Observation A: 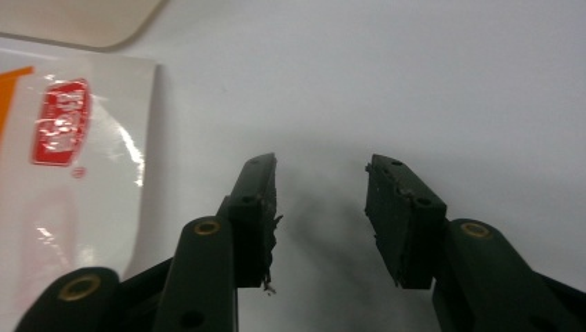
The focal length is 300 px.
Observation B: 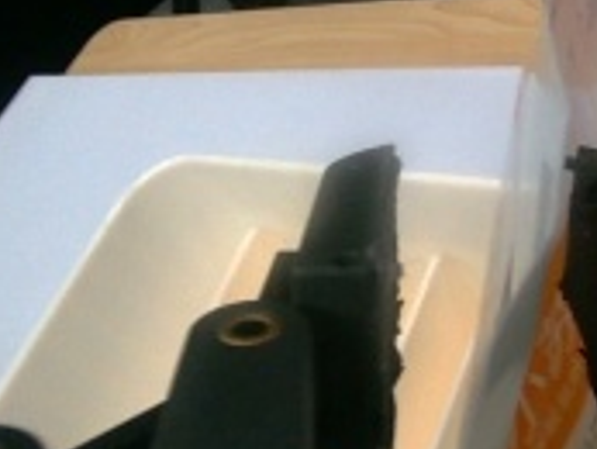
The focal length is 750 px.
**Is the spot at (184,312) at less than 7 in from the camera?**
No.

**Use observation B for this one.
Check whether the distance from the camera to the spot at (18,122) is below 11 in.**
No.

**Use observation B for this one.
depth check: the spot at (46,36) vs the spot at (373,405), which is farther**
The spot at (46,36).

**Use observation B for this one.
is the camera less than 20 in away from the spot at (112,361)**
Yes.

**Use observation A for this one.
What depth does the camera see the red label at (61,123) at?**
6.0 in.

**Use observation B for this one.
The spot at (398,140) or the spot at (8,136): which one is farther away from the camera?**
The spot at (8,136).

